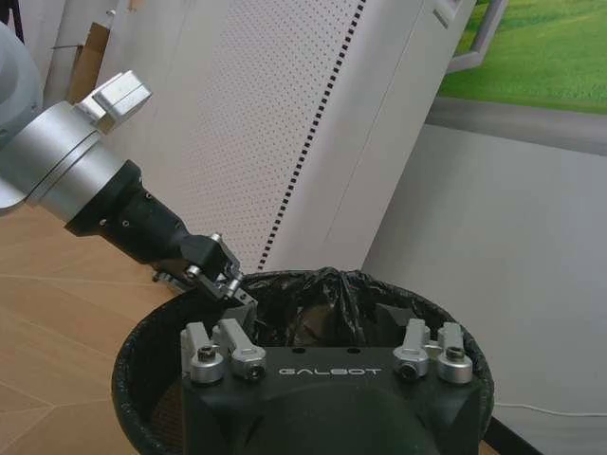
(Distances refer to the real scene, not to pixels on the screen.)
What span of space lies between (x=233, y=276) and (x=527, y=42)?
104.5cm

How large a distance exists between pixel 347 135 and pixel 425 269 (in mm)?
530

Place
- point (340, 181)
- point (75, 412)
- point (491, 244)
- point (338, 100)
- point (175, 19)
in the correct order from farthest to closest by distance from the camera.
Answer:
point (175, 19), point (491, 244), point (340, 181), point (338, 100), point (75, 412)

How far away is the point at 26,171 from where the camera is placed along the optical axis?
235mm

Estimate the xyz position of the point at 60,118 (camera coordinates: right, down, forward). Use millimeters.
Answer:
(-159, -76, 247)

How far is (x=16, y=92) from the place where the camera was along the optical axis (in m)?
0.231

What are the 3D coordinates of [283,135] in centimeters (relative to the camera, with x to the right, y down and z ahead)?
(-3.0, -18.9, 73.4)

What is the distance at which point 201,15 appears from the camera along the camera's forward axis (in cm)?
123.9

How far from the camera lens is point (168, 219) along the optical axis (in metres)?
0.290

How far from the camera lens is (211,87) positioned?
995 mm

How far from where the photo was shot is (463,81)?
41.56 inches

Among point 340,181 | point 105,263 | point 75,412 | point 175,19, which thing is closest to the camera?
point 75,412

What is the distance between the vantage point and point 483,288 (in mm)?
931

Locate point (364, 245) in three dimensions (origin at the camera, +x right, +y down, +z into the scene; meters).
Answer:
(0.156, 0.036, 0.873)

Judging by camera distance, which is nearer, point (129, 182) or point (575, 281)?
point (129, 182)

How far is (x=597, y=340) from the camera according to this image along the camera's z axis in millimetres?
752

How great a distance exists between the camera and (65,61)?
2.351 m

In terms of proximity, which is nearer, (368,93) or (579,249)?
(368,93)

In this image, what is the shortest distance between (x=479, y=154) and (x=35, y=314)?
109.4 cm

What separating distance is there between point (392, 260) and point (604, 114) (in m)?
0.615

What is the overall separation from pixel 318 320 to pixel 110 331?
576 mm

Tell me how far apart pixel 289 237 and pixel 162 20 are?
1308 millimetres

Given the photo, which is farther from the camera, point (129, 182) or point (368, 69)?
point (368, 69)
